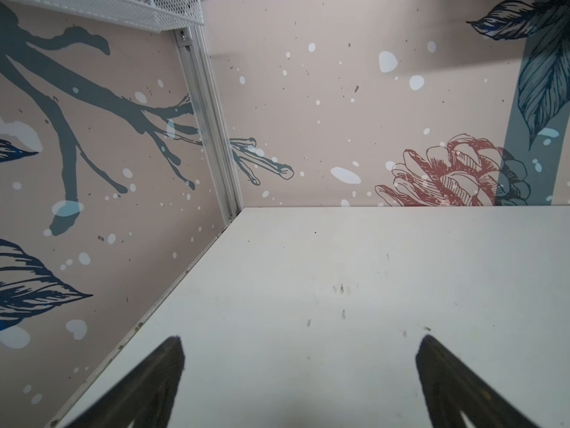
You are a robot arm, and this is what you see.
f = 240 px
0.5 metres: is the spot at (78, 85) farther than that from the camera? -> no
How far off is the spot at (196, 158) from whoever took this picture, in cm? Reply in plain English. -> Measured from the camera, the spot at (196, 158) is 50 centimetres away.
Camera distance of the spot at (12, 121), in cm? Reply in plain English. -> The spot at (12, 121) appears at a camera distance of 25 centimetres.
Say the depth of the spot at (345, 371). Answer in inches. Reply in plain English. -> The camera is separated from the spot at (345, 371) by 9 inches.
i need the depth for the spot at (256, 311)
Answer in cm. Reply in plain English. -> The distance from the camera to the spot at (256, 311) is 29 centimetres.
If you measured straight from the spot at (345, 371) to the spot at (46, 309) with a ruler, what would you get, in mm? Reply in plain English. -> Straight-line distance, the spot at (345, 371) to the spot at (46, 309): 318 millimetres.
